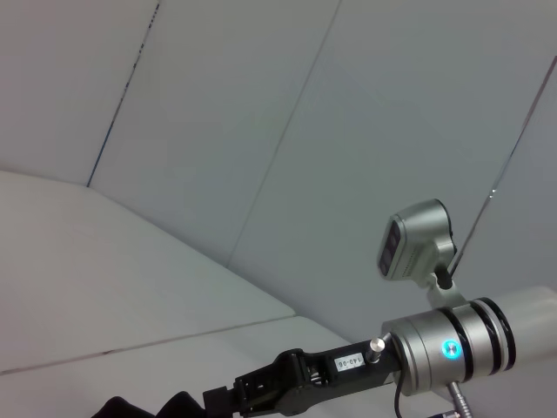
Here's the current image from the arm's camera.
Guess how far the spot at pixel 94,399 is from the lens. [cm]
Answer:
Depth: 43.7 centimeters.
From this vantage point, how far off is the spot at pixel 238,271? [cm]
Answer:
Close to 101.0 centimeters.
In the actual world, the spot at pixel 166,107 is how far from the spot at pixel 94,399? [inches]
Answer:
Straight line: 30.2 inches.
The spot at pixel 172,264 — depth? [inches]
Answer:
Depth: 35.0 inches.
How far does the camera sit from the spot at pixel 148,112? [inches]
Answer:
Roughly 44.2 inches.
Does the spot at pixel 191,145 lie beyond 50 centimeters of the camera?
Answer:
yes
